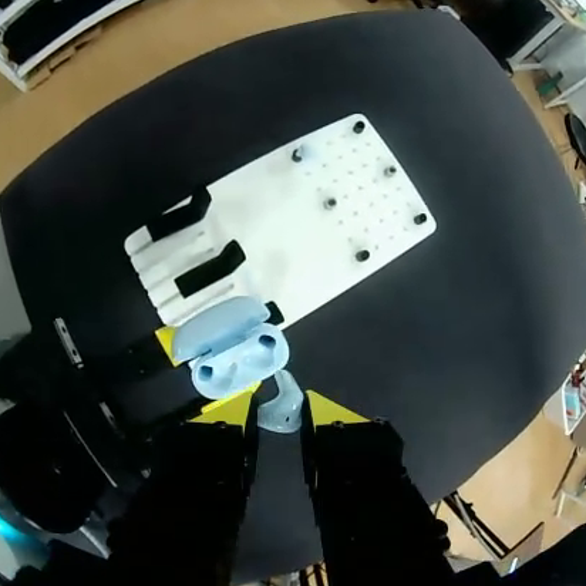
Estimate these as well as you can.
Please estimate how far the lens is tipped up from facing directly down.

5 degrees

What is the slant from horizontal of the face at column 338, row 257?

1 degree

